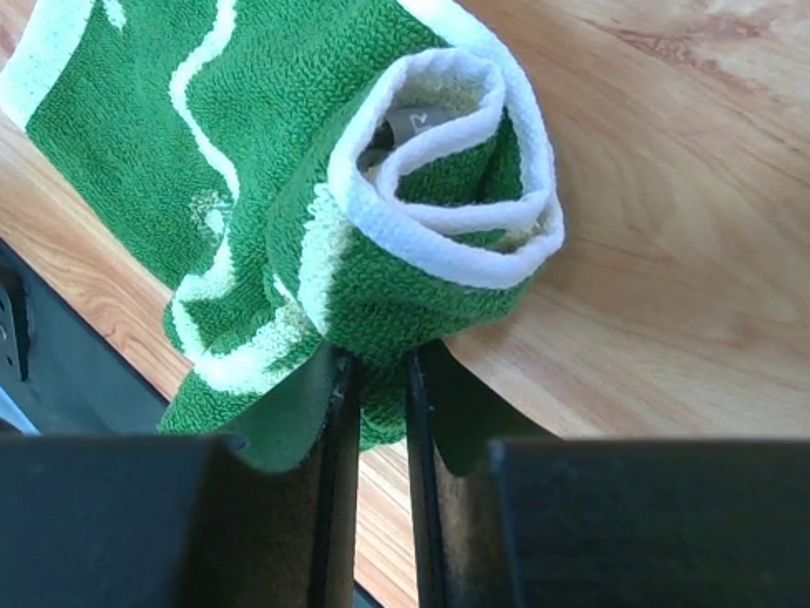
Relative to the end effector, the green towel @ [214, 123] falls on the left.
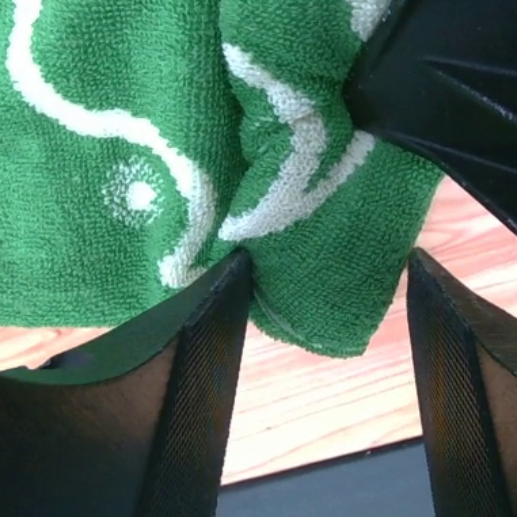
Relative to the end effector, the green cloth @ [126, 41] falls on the left.
